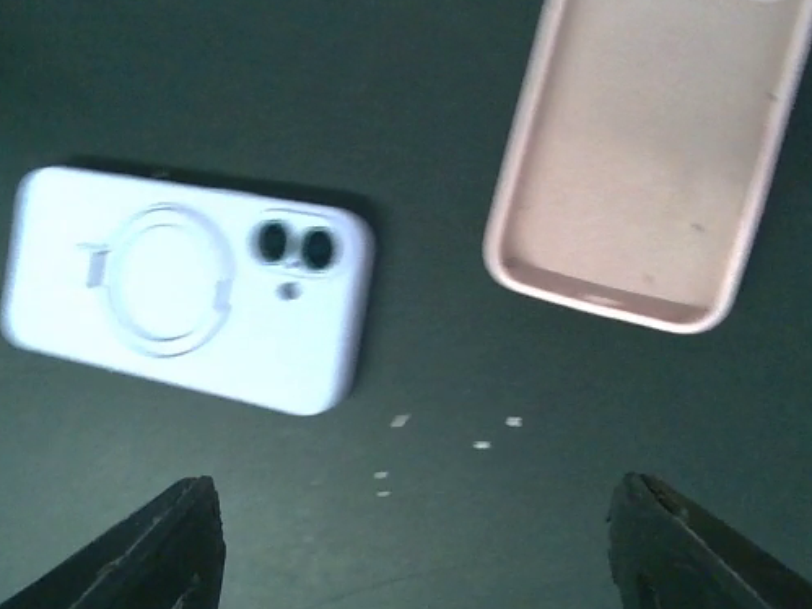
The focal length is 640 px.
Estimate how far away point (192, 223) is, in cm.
24.0
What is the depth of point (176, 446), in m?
0.254
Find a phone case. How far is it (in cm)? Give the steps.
Location: (677, 20)
Opposite edges: (534, 50), (784, 122)
Span in pixels = √((784 − 534)² + (122 − 50)²) = 260 px
Real span ≈ 8.0 cm
Distance from the camera = focal length × real span / span in pixels = 640 × 8.0 / 260 = 19.7 cm
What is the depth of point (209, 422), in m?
0.250
